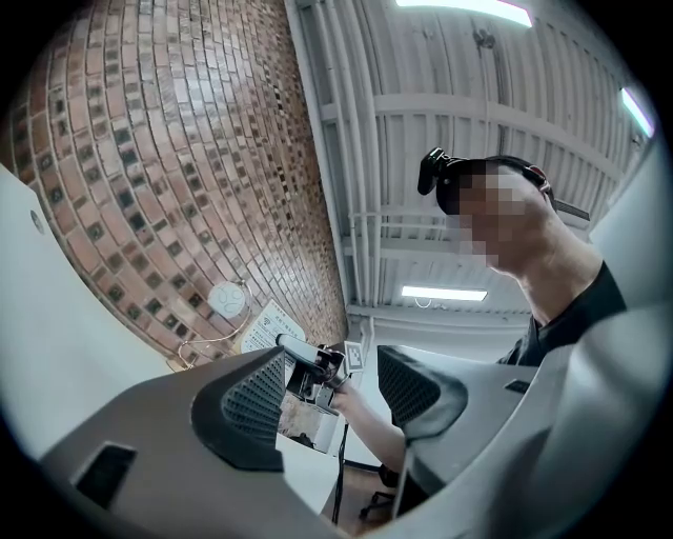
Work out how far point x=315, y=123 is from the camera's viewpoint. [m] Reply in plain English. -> The distance between the lens and point x=315, y=123 is 1.055 meters.
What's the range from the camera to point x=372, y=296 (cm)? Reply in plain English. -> The distance from the camera to point x=372, y=296 is 262.8 centimeters.
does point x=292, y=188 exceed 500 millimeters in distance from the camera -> Yes.
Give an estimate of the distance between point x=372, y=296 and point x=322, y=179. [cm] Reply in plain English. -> A string stretched from point x=372, y=296 to point x=322, y=179 would measure 198.6 centimeters.
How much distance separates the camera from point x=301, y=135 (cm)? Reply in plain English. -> The depth of point x=301, y=135 is 93.5 centimeters.
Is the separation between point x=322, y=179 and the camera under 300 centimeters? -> Yes.
